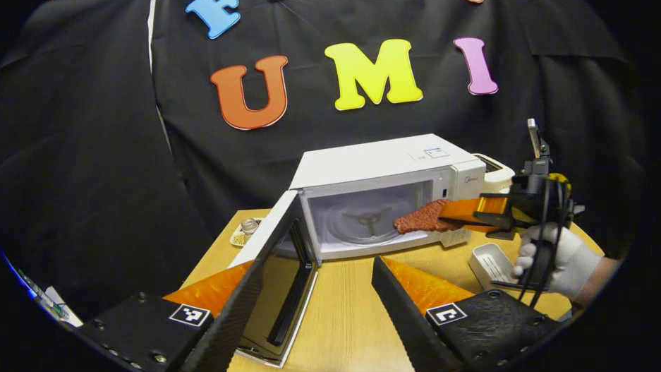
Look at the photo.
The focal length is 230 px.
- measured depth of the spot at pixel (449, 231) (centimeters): 45.8
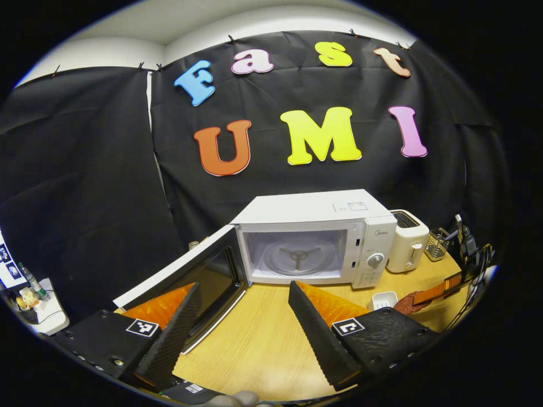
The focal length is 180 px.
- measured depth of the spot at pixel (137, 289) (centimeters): 19.0
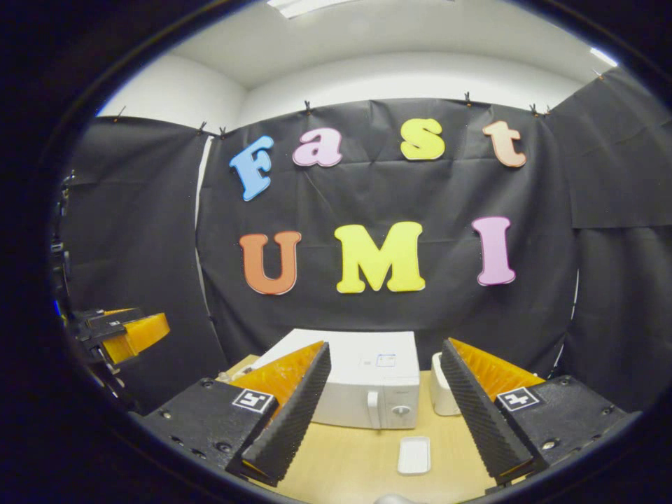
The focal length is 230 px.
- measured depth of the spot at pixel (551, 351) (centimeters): 59.3
